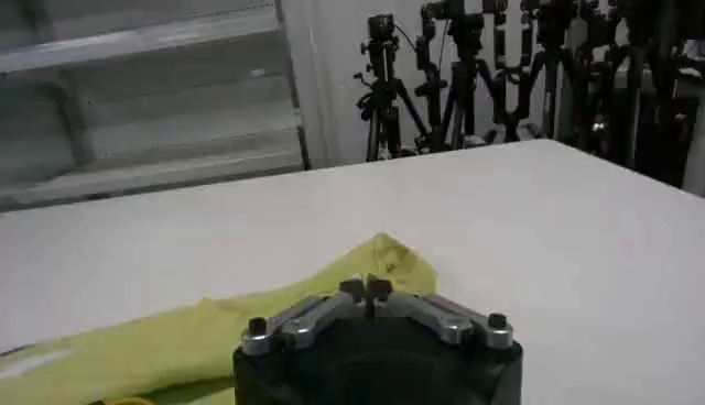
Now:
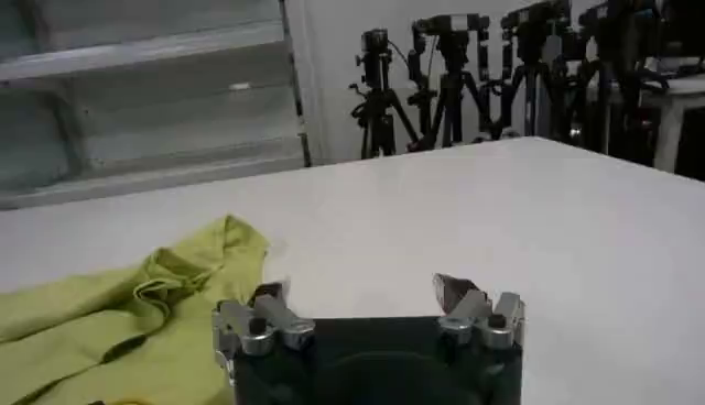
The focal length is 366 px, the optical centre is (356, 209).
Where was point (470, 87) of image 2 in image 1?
[485, 76]
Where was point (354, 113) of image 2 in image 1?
[360, 104]
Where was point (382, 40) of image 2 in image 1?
[387, 26]
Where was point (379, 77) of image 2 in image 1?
[383, 67]
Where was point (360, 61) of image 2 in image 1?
[365, 48]
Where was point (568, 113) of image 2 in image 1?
[593, 105]
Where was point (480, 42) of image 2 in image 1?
[497, 26]
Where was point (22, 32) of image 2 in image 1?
[21, 22]
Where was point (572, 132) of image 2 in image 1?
[595, 126]
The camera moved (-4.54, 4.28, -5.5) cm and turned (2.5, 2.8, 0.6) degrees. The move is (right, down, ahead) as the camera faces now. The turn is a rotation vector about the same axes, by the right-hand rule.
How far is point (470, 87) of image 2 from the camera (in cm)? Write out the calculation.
Match in image 1: (485, 76)
Lens distortion: small
With the camera's turn undone = (485, 76) rotated by (-2.5, -2.8, -0.6) degrees = (462, 95)
Parallax in x = 462 − 470 = -8 px, too small to triangulate
Estimated depth ≈ 122.6 cm
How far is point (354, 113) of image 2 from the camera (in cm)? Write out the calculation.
Match in image 1: (360, 104)
Lens distortion: small
With the camera's turn undone = (360, 104) rotated by (-2.5, -2.8, -0.6) degrees = (341, 121)
Parallax in x = 341 − 354 = -13 px
Pixels from centre = 341 − 356 = -15 px
Depth = (focal length × move right − pixels from centre × move ahead) / parallax = (366 × (-4.54) − (-15) × (-5.5)) / (-13) = (-1661.64 − 82.5) / (-13) = -1744.14 / (-13) = 134.2 cm
